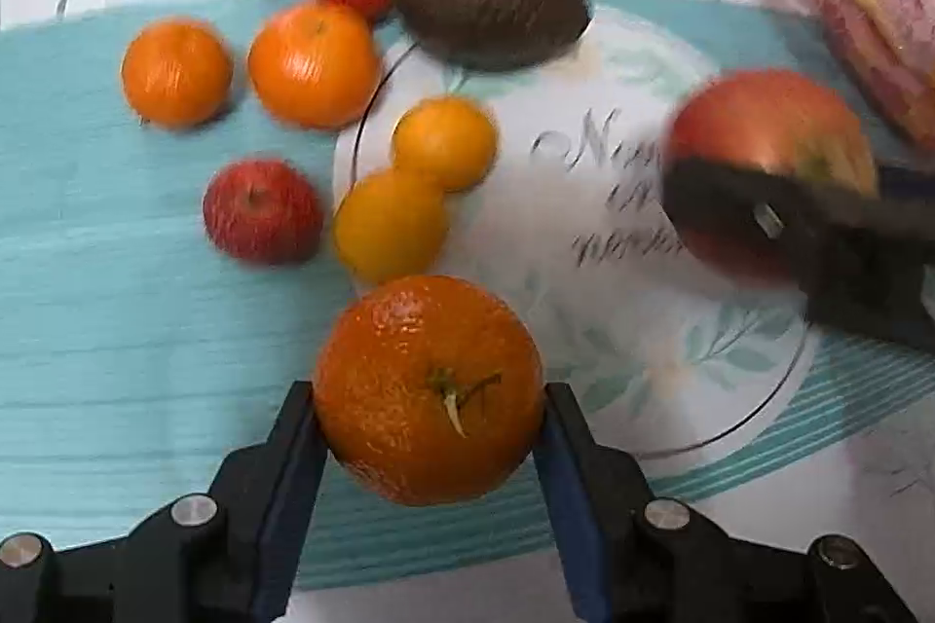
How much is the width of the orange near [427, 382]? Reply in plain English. The orange near [427, 382] is roughly 41 millimeters across.
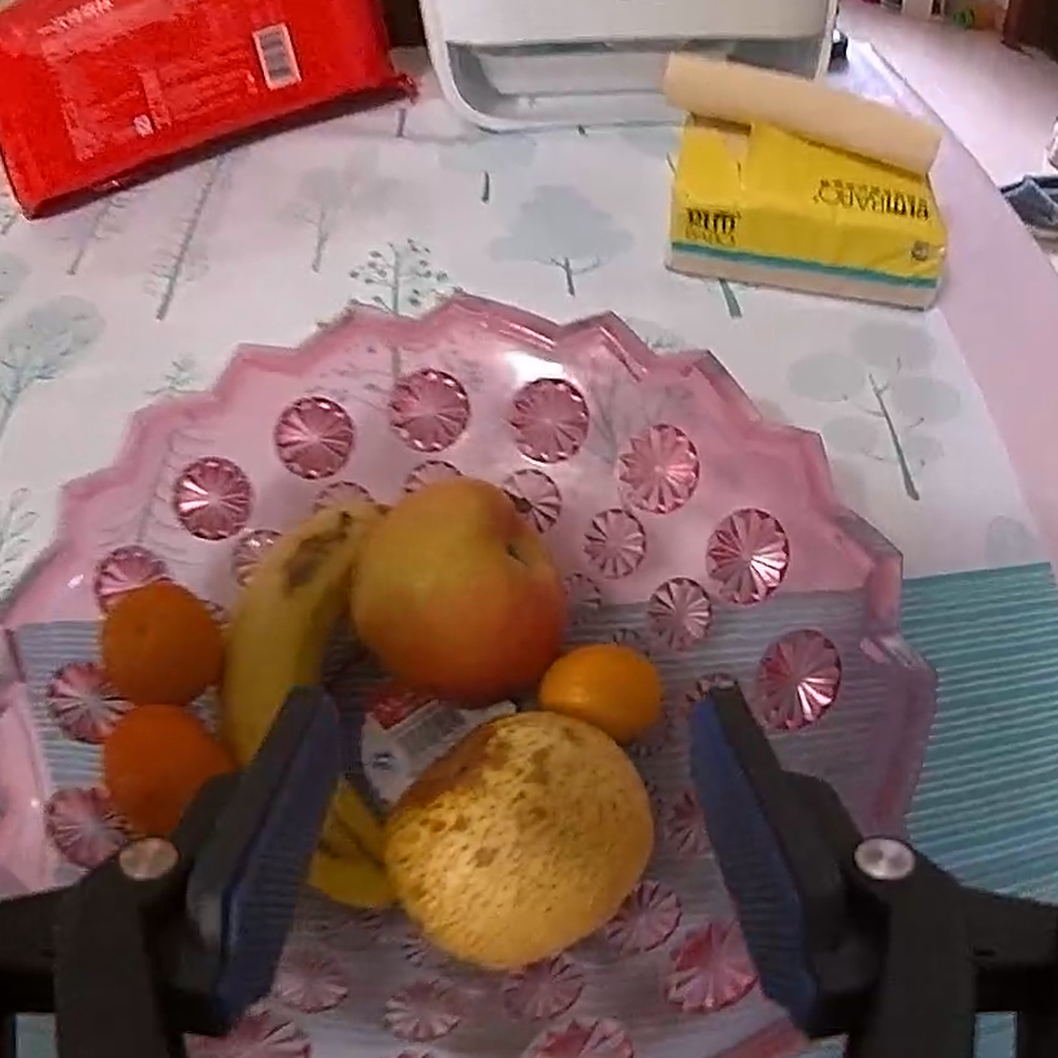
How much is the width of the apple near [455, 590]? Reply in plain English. The apple near [455, 590] is roughly 59 millimeters across.
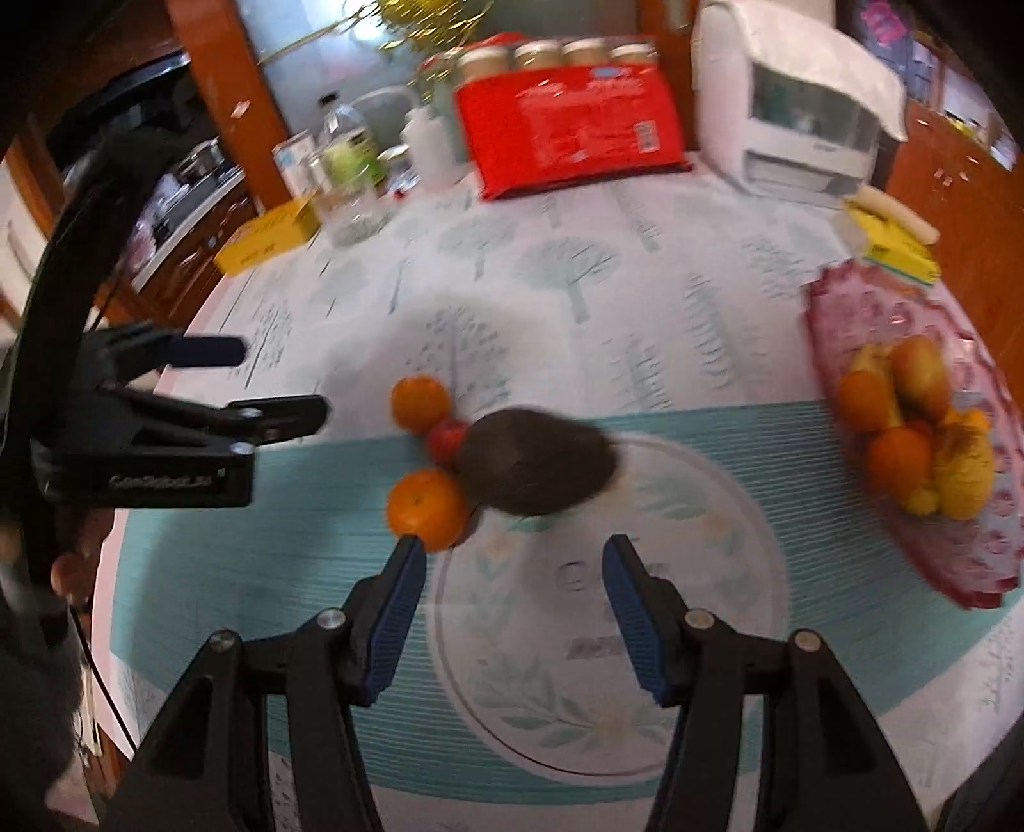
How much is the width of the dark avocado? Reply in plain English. The dark avocado is roughly 53 millimeters across.
